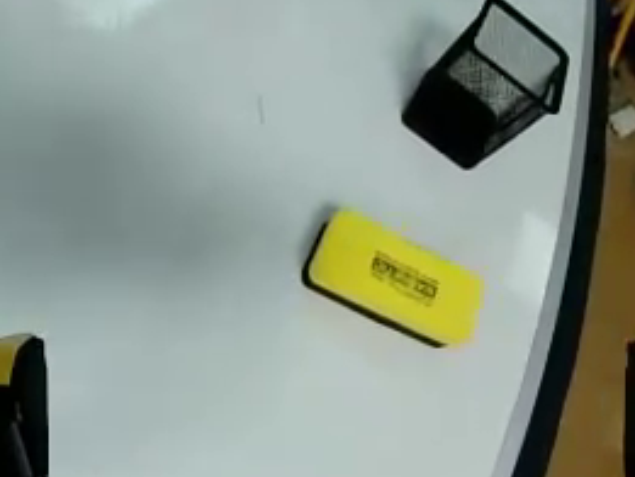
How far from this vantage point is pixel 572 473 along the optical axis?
4.111 ft

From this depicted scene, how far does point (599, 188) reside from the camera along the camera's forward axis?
1.449ft

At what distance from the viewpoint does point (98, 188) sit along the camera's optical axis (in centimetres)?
28.2

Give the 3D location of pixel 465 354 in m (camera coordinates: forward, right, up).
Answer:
(0.334, 0.098, -0.081)

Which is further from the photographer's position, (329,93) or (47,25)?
(329,93)

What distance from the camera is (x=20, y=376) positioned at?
0.261 ft

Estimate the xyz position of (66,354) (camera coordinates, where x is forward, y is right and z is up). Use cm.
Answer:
(24.9, -13.2, -6.8)

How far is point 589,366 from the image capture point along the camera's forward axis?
4.579 feet

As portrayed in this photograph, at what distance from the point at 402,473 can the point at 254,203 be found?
19.2 centimetres

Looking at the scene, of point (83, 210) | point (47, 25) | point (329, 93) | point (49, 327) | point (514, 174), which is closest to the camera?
point (49, 327)

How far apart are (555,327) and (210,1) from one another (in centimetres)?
36.8

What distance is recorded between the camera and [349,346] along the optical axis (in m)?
0.31

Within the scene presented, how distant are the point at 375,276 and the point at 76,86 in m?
0.22

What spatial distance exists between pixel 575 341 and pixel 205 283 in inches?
11.27

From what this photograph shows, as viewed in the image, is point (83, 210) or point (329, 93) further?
point (329, 93)

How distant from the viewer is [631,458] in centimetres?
7.5

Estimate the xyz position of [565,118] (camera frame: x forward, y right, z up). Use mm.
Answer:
(458, 247, 111)

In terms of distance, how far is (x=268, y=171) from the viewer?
1.070 ft

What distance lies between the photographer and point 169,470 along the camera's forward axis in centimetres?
24.9

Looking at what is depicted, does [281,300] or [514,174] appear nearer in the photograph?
[281,300]

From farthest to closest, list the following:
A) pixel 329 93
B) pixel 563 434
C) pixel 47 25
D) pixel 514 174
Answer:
pixel 563 434 > pixel 514 174 > pixel 329 93 > pixel 47 25

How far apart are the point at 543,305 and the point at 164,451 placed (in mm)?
286

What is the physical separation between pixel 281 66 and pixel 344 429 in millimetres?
249
